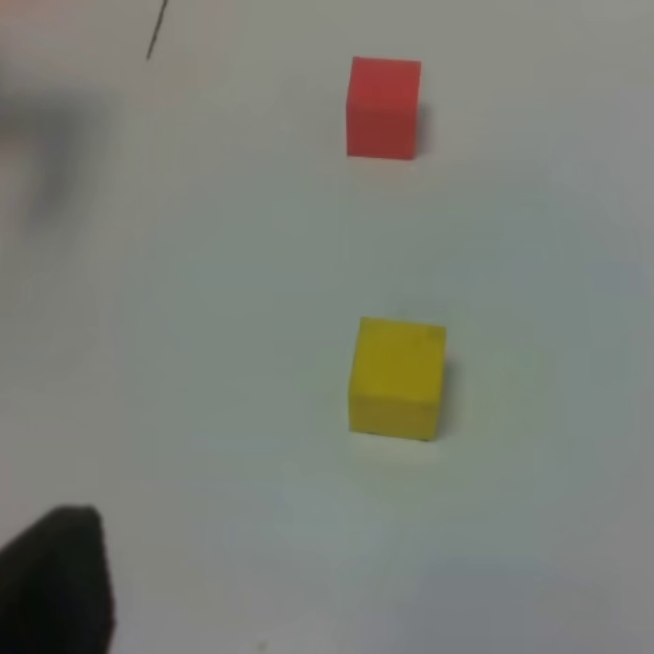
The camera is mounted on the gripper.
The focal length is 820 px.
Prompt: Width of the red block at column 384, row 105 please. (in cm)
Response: 4.1

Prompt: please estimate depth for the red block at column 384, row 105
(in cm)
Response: 46.5

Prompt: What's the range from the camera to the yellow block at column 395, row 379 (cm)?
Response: 36.1

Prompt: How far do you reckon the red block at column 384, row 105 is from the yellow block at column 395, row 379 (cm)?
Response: 18.2

